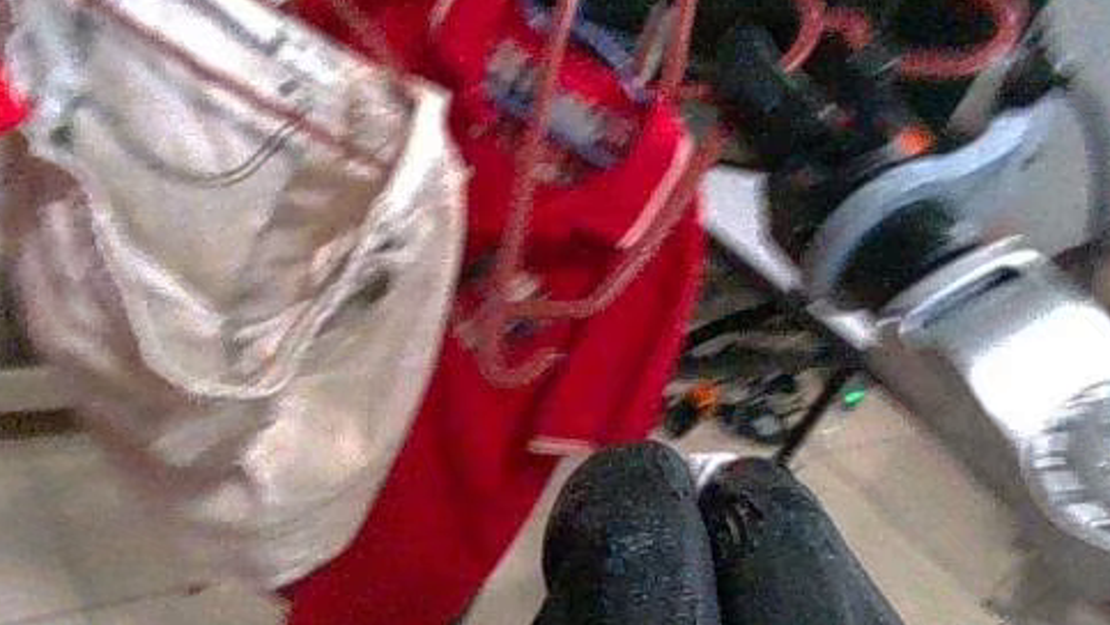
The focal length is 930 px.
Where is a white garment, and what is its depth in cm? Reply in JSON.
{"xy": [235, 286], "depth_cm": 62.0}
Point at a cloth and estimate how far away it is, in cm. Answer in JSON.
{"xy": [476, 463], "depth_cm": 79.7}
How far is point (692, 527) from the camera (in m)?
0.078
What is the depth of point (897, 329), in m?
0.301
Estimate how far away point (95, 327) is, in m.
0.526
